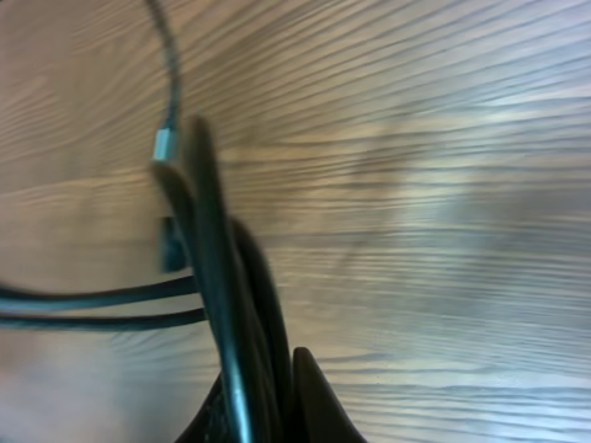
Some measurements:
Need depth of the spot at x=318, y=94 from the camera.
The camera is 11.0 in from the spot at x=318, y=94.

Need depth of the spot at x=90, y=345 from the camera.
The camera is 19.4 in from the spot at x=90, y=345.

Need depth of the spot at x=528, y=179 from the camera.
The camera is 8.9 in from the spot at x=528, y=179.

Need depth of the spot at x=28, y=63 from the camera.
The camera is 17.7 in from the spot at x=28, y=63.

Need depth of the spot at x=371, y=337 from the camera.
The camera is 11.6 in from the spot at x=371, y=337.

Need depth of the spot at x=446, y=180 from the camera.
The camera is 9.8 in from the spot at x=446, y=180.

